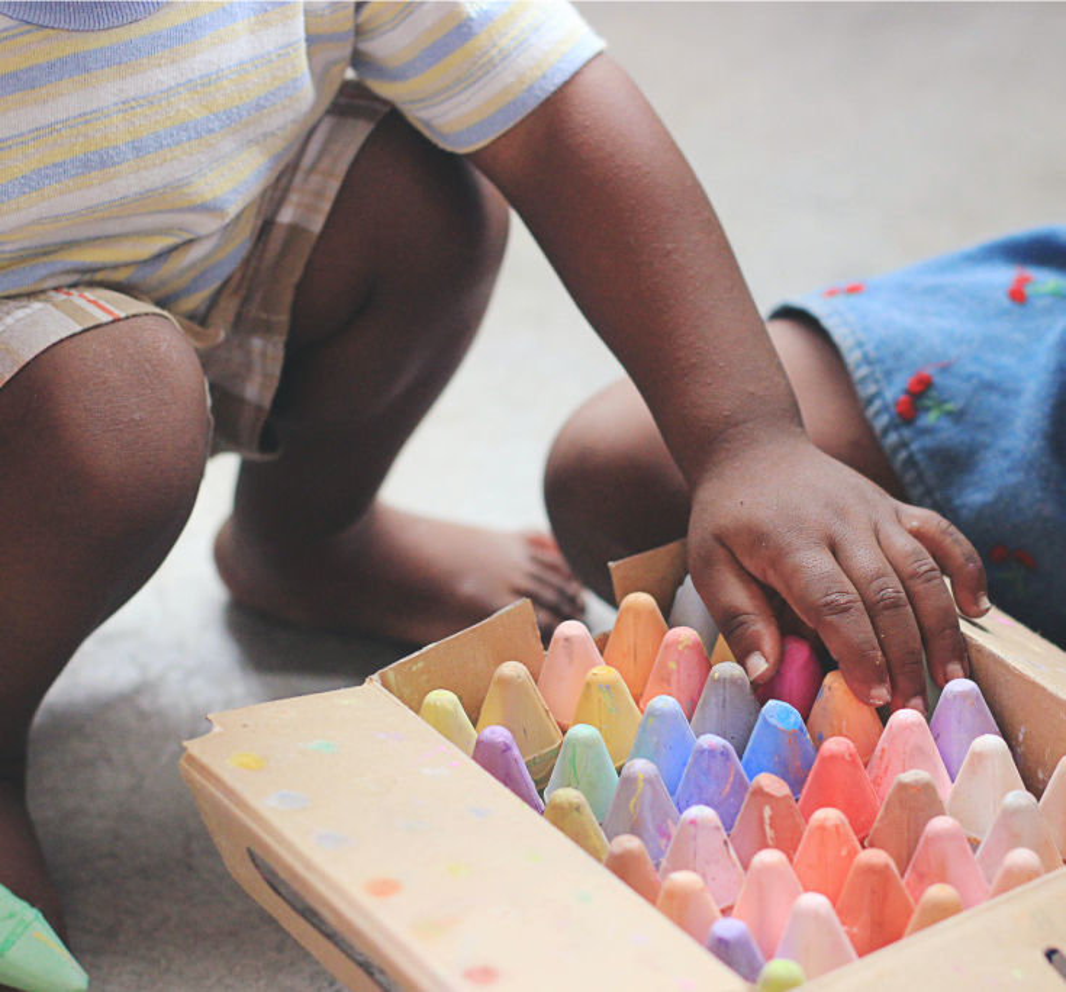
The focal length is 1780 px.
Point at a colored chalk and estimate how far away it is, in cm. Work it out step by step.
Location: (522, 717)
Endpoints: (498, 669), (550, 772)
Apparent size = √((550 - 498)² + (772 - 669)²) = 115 px
Physical size ≈ 3.7 cm
Distance = focal length · physical size / apparent size = 1780 · 3.7 / 115 = 57.3 cm
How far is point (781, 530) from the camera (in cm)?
58.6
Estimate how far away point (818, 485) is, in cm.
60.1
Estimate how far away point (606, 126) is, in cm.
65.1
